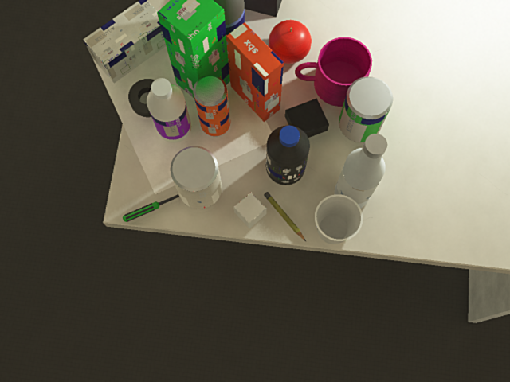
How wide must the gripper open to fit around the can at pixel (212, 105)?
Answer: 0.050 meters
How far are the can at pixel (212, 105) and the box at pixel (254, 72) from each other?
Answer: 0.083 meters
